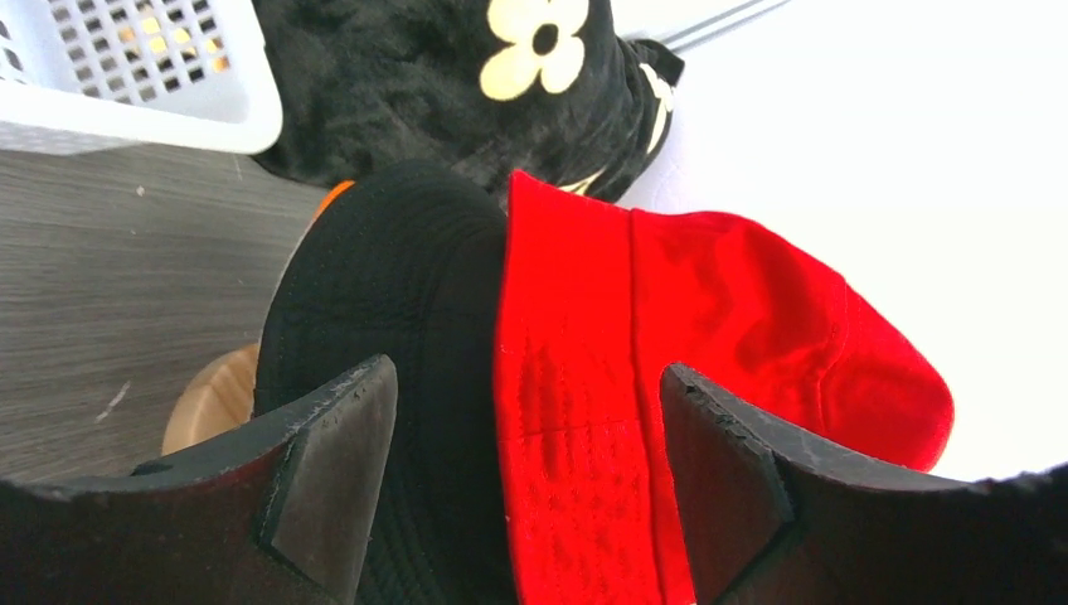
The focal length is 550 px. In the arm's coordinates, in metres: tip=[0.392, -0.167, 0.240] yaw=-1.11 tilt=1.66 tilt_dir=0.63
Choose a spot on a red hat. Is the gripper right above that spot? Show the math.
Red hat: at (642, 290)
Spot straight below the gripper: (27, 553)
Gap right in the image ≈ 0.028 m
Gap up in the image ≈ 0.048 m
Image right, in the arm's axes = (cos(yaw), sin(yaw)) = (cos(-1.11), sin(-1.11)) = (0.445, -0.896)
Image up, in the arm's axes = (-sin(yaw), cos(yaw)) = (0.896, 0.445)
Move = gap right · image right + gap up · image up = 0.028 · (0.445, -0.896) + 0.048 · (0.896, 0.445) = (0.055, -0.004) m
Target = tip + move = (0.392, -0.167) + (0.055, -0.004) = (0.447, -0.171) m
Distance to move = √(0.055² + (-0.004)²) = 0.055 m
Lined up (within 0.02 m)? 0.055 ≥ 0.02, so no
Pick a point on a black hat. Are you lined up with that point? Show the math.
Black hat: at (402, 305)
Spot straight below the gripper: (27, 553)
Gap right in the image ≈ -0.004 m
Gap up in the image ≈ 0.053 m
Image right, in the arm's axes = (cos(yaw), sin(yaw)) = (cos(-1.11), sin(-1.11)) = (0.445, -0.896)
Image up, in the arm's axes = (-sin(yaw), cos(yaw)) = (0.896, 0.445)
Move = gap right · image right + gap up · image up = -0.004 · (0.445, -0.896) + 0.053 · (0.896, 0.445) = (0.046, 0.027) m
Target = tip + move = (0.392, -0.167) + (0.046, 0.027) = (0.438, -0.140) m
Distance to move = √(0.046² + 0.027²) = 0.053 m
Lined up (within 0.02 m)? 0.053 ≥ 0.02, so no
